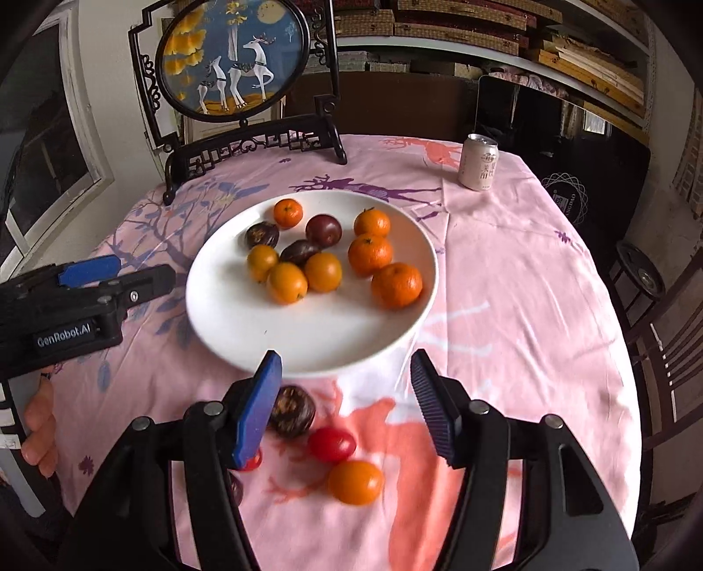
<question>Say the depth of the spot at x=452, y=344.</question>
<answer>227 mm.</answer>
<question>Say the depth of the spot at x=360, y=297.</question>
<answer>263 mm.</answer>
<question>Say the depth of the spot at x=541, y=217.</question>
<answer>343 mm.</answer>
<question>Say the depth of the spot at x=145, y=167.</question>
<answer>1050 mm.</answer>
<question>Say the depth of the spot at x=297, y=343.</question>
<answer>231 mm.</answer>
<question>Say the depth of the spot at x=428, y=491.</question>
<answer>147 mm.</answer>
